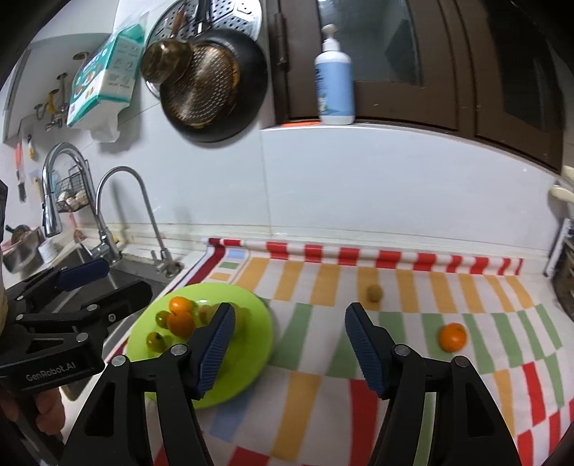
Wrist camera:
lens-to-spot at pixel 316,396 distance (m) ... 0.202
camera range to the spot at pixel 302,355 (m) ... 0.253
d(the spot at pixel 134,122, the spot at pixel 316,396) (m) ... 0.642
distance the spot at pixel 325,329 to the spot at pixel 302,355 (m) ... 0.053
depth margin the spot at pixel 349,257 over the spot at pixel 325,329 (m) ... 0.111
